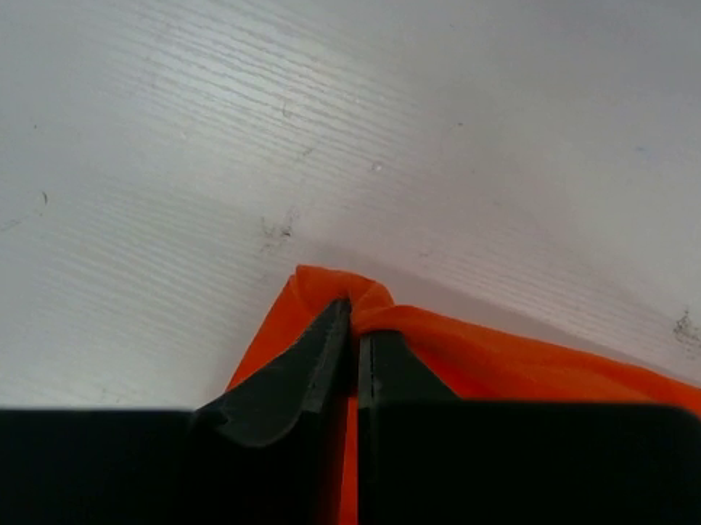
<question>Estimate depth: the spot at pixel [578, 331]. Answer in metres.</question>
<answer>0.254 metres or so.</answer>
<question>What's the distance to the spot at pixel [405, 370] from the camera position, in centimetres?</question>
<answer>Maybe 9.7 centimetres.</answer>
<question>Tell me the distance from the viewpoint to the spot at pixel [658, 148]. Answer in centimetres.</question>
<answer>I'd estimate 25.2 centimetres.</answer>
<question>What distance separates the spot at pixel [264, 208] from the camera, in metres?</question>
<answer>That's 0.236 metres.</answer>
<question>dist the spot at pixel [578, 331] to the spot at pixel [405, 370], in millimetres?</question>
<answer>My estimate is 184 millimetres.</answer>
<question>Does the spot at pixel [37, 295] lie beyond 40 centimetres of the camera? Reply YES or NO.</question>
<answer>NO</answer>
